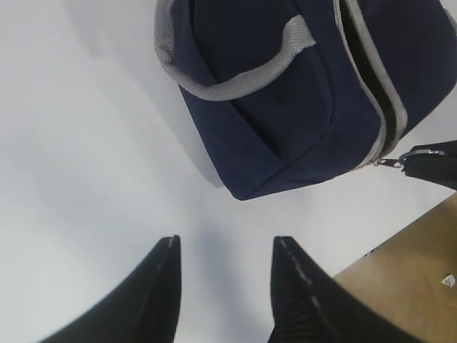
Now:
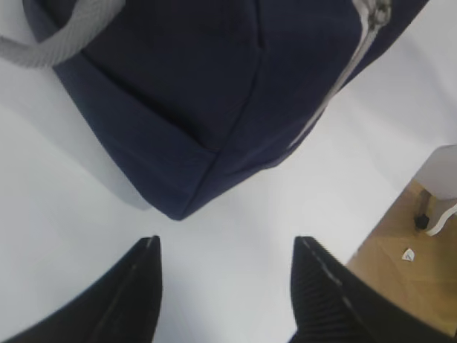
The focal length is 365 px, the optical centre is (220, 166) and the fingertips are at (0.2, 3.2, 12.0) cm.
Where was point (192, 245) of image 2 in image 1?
[244, 219]
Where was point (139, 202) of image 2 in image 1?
[215, 181]
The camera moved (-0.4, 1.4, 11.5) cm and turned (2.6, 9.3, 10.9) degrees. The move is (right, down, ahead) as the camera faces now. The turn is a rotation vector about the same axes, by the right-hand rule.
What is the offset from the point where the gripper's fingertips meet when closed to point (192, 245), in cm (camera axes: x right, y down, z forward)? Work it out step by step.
In image 1: (244, 219)
Lens distortion: small
Corrected for the turn = (244, 219) rotated by (-2.6, -9.3, -10.9) degrees = (196, 236)
Parallax in y = 236 - 245 = -9 px, too small to triangulate
Estimated depth ~ 30.8 cm
Right of the camera = (x - centre x) * depth / focal length = (192 - 220) * 30.8 / 365 = -2.4 cm
Down from the camera = (y - centre y) * depth / focal length = (245 - 166) * 30.8 / 365 = 6.7 cm
Offset = (right, down, depth) - fingertips = (-2.4, 6.7, 30.8) - (0.2, 3.2, 12.0) = (-2.6, 3.5, 18.8) cm
Between the fingers? no
